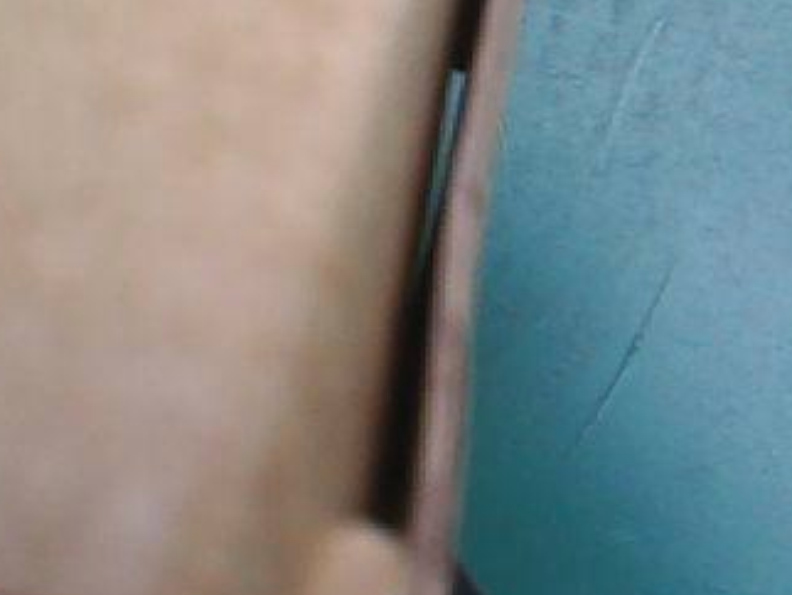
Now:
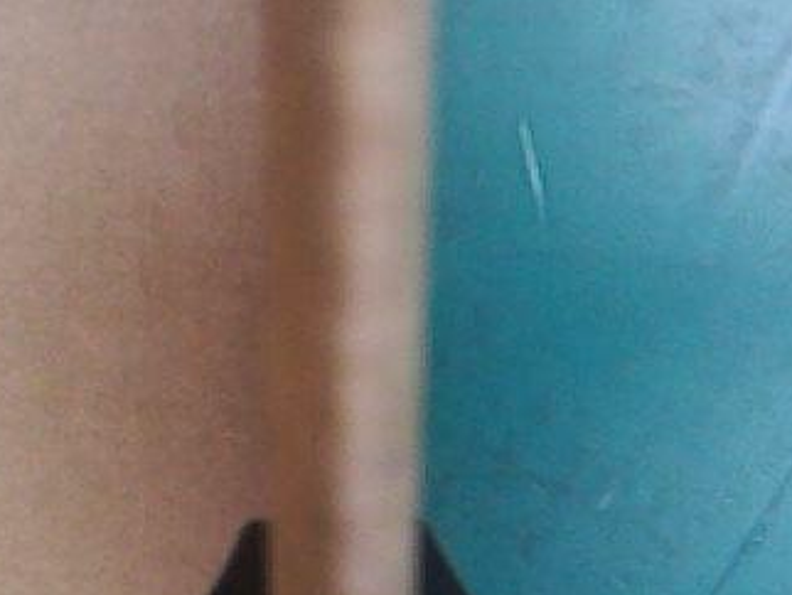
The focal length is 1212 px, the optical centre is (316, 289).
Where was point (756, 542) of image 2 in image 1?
[636, 347]
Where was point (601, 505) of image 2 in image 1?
[540, 325]
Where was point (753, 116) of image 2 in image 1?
[619, 88]
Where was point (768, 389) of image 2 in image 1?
[637, 246]
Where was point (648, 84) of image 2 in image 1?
[562, 72]
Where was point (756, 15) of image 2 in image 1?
[617, 36]
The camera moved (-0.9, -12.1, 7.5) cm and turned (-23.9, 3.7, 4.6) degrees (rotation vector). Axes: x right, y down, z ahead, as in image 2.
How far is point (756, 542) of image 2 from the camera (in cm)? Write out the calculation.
Same point in image 1: (636, 347)
Lens distortion: small
Corrected for the turn = (636, 347) rotated by (23.9, -3.7, -4.6) degrees = (556, -202)
Parallax in y = -202 − 542 = -744 px
Pixels from centre = -202 − 289 = -491 px
Depth = (focal length × move down − pixels from centre × move ahead) ÷ parallax = (1212 × (-12.1) − (-491) × 7.5) ÷ (-744) = (-14665.2 − (-3682.5)) ÷ (-744) = -10982.7 ÷ (-744) = 14.8 cm
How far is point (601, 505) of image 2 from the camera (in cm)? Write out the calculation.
Same point in image 1: (540, 325)
Lens distortion: small
Corrected for the turn = (540, 325) rotated by (23.9, -3.7, -4.6) degrees = (455, -220)
Parallax in y = -220 − 505 = -725 px
Pixels from centre = -220 − 289 = -509 px
Depth = (focal length × move down − pixels from centre × move ahead) ÷ parallax = (1212 × (-12.1) − (-509) × 7.5) ÷ (-725) = (-14665.2 − (-3817.5)) ÷ (-725) = -10847.7 ÷ (-725) = 15.0 cm
